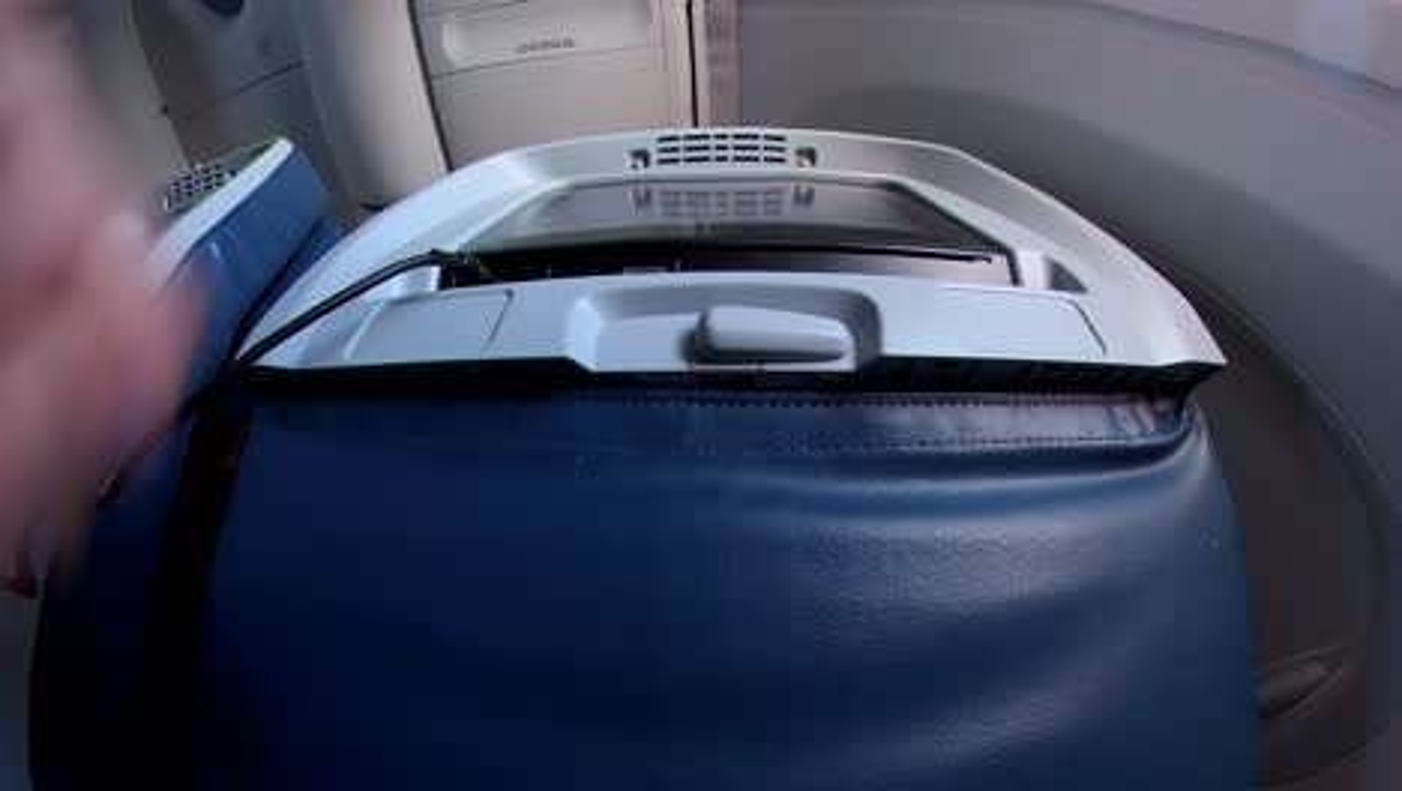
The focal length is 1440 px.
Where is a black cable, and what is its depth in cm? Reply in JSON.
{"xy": [292, 334], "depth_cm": 61.7}
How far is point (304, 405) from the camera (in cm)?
59.6
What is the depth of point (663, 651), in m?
0.545
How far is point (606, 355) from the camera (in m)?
0.590
